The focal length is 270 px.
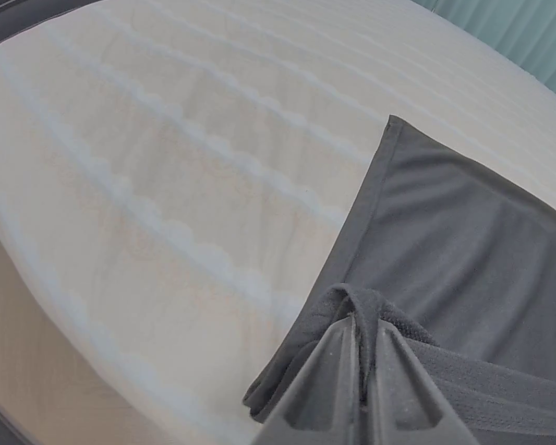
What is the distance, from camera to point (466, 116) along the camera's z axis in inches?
12.94

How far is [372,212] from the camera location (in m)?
0.205

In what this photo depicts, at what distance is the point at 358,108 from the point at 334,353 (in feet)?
0.912

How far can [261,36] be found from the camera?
0.344 meters

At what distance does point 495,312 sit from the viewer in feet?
0.535

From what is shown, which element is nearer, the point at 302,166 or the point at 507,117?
the point at 302,166

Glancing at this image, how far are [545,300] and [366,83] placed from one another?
13.21 inches

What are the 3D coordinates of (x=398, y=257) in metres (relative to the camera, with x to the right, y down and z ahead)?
(0.086, 0.028, 0.184)

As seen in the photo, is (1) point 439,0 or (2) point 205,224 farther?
(1) point 439,0

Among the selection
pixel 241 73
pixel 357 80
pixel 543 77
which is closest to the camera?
pixel 241 73

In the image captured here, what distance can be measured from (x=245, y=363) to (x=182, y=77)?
26.4cm

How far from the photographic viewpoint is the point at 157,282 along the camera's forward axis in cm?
16.2

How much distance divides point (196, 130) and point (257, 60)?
14.8 cm

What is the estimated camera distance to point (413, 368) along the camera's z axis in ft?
0.202

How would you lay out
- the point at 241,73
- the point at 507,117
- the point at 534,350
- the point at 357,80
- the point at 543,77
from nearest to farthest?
the point at 534,350 → the point at 241,73 → the point at 357,80 → the point at 507,117 → the point at 543,77

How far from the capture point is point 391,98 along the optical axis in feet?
1.021

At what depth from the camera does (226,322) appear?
0.511 ft

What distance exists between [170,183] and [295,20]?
39.6 centimetres

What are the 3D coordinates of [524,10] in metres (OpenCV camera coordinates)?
(1.181, -1.096, 0.728)

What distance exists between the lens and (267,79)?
0.284 m

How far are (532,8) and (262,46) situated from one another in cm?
156.3

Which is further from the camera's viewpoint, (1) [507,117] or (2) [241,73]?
(1) [507,117]

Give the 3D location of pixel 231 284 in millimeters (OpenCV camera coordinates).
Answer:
(-28, 37, 167)
